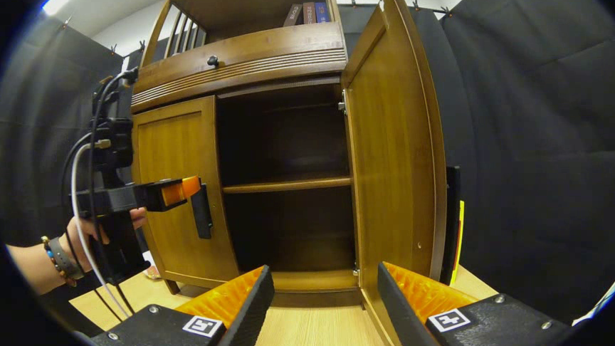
Prompt: Please tell me the depth of the surface at (492, 87) as seen from the camera.
A) 1175 mm B) 260 mm C) 710 mm D) 430 mm
Response: C) 710 mm

Prompt: The surface at (443, 19) — depth?
A) 5604 mm B) 2995 mm C) 855 mm D) 1601 mm
Response: C) 855 mm

Prompt: I want the one farther from the camera, the surface at (204, 216) or the surface at (435, 141).
A) the surface at (204, 216) B) the surface at (435, 141)
Response: A) the surface at (204, 216)

Prompt: Please identify which of the surface at (332, 8) and the surface at (322, 165) is nearest the camera.
A) the surface at (332, 8) B) the surface at (322, 165)
Response: A) the surface at (332, 8)

Prompt: Give the 3D distance separating the surface at (435, 141) and the surface at (492, 87).
A) 1038 mm B) 307 mm C) 564 mm
Response: A) 1038 mm

Prompt: What's the camera's distance to the surface at (220, 282)?
A) 305 mm B) 501 mm C) 1356 mm D) 824 mm
Response: B) 501 mm

